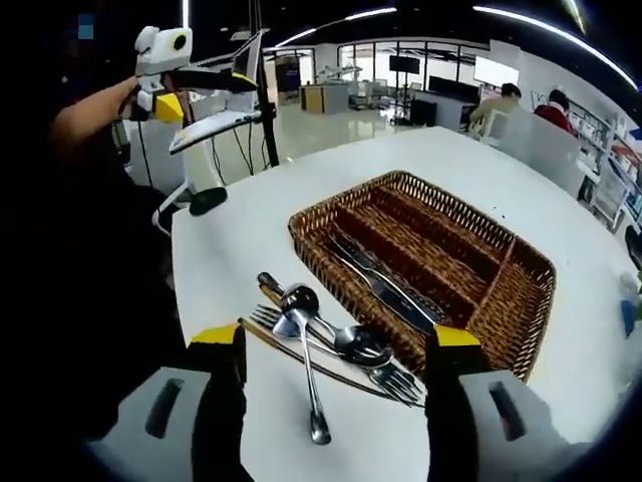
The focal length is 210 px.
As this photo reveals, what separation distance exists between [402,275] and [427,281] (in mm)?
45

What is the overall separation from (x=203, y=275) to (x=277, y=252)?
15.5cm

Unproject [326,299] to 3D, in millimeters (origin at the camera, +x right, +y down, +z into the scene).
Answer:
(-10, 100, 311)

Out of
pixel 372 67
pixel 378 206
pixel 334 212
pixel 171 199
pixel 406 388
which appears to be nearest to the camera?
pixel 406 388

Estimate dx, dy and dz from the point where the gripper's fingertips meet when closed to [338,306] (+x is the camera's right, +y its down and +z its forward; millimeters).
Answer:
(-3, 53, 174)

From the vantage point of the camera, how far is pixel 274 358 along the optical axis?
0.775 feet

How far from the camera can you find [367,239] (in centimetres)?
37.2

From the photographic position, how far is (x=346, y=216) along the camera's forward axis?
39.9 cm

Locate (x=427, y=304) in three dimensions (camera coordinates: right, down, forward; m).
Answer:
(0.141, 0.106, 0.282)

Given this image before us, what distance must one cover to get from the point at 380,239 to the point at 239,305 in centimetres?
25.8

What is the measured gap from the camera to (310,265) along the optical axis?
0.351 m

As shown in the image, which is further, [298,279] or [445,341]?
[298,279]

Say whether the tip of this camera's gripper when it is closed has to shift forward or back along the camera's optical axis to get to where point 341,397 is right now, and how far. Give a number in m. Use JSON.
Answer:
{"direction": "forward", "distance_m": 0.072}

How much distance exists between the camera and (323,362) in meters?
0.238

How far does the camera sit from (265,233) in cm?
43.9

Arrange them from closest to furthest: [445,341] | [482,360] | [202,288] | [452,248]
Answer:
[482,360]
[445,341]
[202,288]
[452,248]

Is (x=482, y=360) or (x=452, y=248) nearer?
(x=482, y=360)

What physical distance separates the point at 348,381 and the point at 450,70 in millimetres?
5694

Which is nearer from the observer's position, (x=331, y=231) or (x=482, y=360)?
(x=482, y=360)

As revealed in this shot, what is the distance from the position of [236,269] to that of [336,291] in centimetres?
19.1

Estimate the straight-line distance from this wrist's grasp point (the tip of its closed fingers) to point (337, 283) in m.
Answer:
0.171

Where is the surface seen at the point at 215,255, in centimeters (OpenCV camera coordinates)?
(-23.9, 4.4, 38.1)

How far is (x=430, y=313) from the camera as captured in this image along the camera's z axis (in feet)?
0.884

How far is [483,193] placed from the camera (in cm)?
60.5

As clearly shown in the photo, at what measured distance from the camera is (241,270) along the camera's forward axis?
35.5 centimetres

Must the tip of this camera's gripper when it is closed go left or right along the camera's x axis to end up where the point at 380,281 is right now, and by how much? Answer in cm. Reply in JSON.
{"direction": "right", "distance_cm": 6.3}

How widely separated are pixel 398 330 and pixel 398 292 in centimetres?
8.7
